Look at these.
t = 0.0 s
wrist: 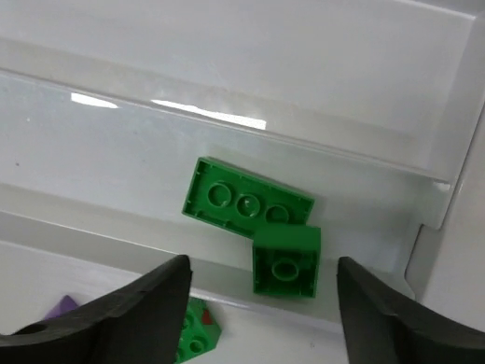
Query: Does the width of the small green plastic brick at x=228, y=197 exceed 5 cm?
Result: no
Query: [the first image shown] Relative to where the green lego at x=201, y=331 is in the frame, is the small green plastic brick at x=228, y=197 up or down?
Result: up
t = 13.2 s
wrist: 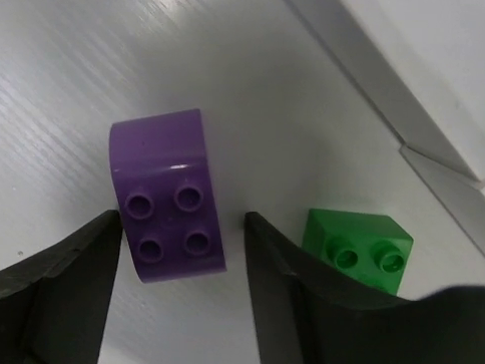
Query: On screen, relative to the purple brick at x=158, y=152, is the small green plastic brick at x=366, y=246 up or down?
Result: down
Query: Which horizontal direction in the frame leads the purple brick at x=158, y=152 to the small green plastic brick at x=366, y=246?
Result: right
